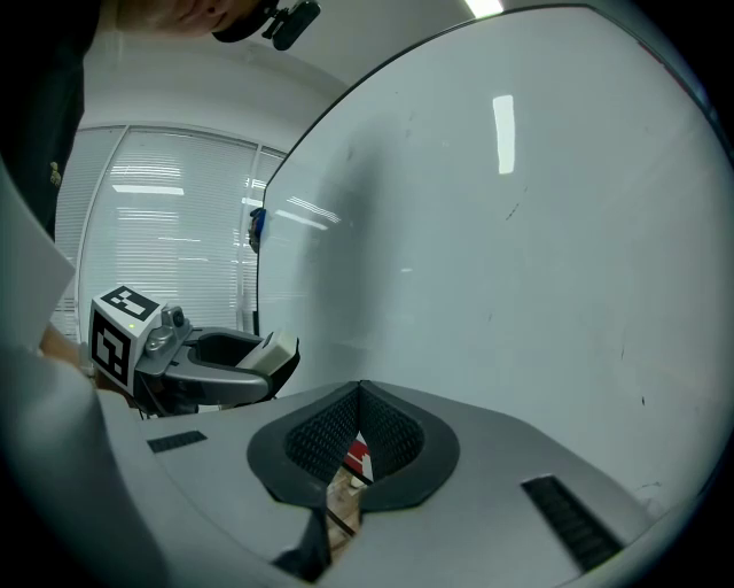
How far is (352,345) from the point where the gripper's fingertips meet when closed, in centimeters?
16.4

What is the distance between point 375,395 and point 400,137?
321 mm

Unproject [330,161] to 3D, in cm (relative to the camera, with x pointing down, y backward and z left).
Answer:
(-30.3, -32.8, 7.6)

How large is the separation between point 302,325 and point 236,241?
3.020 ft

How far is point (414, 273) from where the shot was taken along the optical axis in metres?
0.198

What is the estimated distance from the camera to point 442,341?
17.4cm

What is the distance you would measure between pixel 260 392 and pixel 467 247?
249 millimetres

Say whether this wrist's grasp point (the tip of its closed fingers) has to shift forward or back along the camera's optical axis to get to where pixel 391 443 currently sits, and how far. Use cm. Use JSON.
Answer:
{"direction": "back", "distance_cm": 3.8}

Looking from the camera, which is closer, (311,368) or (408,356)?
(408,356)

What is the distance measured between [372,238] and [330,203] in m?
0.148

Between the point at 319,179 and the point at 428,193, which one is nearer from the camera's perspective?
the point at 428,193

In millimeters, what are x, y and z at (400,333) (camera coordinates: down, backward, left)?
(47, -210, -45)

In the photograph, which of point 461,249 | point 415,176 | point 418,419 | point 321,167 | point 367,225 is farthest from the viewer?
point 321,167

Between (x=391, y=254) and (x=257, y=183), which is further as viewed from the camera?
(x=257, y=183)

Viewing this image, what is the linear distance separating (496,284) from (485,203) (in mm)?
81

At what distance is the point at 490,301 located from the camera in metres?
0.142

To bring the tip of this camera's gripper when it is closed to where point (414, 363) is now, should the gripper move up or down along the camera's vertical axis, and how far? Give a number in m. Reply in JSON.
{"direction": "down", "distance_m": 0.028}

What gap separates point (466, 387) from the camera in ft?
0.501

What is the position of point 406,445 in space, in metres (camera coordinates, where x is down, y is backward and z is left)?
(0.066, -0.061, -0.018)

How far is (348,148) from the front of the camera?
288 millimetres

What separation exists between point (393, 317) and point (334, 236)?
0.189m

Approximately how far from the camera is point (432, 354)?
180 mm

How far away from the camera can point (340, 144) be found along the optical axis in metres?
0.308

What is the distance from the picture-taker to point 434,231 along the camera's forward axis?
0.181 metres

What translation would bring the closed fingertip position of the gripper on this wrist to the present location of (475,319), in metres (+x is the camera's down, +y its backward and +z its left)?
(-0.030, -0.045, -0.115)

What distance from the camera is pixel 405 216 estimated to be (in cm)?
20.6

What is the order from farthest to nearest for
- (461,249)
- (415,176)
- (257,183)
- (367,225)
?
1. (257,183)
2. (367,225)
3. (415,176)
4. (461,249)
